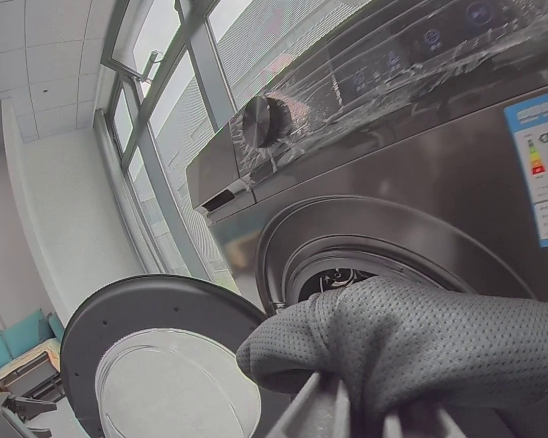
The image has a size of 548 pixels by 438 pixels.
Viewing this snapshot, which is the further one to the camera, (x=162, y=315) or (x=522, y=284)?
(x=162, y=315)

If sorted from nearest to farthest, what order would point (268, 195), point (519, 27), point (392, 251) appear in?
point (519, 27)
point (392, 251)
point (268, 195)

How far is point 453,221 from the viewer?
17.7 cm

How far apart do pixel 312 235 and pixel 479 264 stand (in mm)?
193

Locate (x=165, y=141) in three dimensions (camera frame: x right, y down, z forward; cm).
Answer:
(-102.8, -69.0, 242.9)

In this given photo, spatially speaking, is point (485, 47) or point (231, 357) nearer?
point (485, 47)

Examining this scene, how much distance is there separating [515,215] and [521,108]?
0.257 ft

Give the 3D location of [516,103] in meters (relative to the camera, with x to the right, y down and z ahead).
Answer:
(0.150, -0.076, 0.112)

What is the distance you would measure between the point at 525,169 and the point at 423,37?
4.69 inches

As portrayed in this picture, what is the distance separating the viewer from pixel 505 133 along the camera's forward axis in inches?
4.89

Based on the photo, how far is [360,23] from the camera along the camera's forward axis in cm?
17.6

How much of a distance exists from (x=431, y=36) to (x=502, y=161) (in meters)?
0.103

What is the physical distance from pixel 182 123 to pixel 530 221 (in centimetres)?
226.8

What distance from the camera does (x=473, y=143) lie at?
144 millimetres

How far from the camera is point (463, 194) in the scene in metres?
0.163

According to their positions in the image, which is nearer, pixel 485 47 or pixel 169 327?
pixel 485 47

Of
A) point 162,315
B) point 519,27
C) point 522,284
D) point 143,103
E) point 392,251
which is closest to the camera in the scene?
point 519,27

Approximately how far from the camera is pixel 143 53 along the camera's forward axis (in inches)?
89.74

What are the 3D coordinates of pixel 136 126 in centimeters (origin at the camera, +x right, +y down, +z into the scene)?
(-149.1, -92.5, 269.2)

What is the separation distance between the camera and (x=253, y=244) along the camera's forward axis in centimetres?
42.7

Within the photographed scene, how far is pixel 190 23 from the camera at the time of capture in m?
1.451

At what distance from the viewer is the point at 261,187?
1.130ft

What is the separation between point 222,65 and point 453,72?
1.661m
